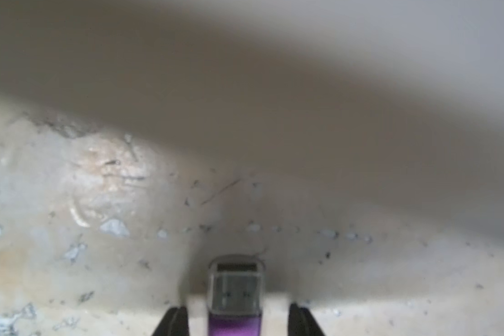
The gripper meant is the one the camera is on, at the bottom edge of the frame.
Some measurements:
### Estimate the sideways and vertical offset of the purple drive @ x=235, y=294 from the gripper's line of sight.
2 millimetres to the right, then 13 millimetres up

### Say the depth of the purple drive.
90 millimetres

